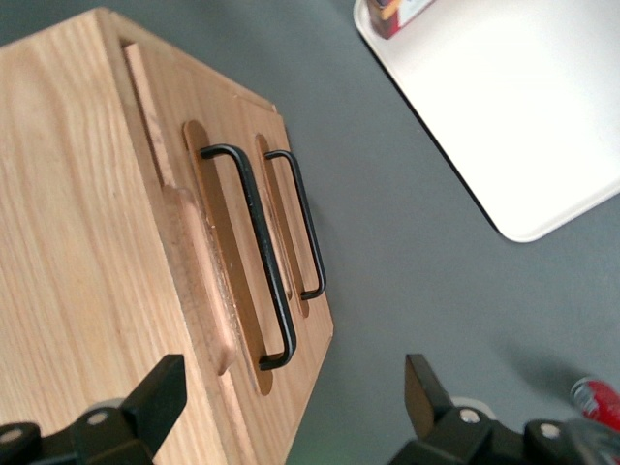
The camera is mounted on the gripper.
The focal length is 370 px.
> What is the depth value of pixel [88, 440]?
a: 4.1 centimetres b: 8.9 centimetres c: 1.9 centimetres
b
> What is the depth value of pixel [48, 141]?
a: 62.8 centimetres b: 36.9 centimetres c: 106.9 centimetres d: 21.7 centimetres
d
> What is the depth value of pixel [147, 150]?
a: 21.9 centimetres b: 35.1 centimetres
a
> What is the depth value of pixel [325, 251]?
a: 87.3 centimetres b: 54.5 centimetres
b
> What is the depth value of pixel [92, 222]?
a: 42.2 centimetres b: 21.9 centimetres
b
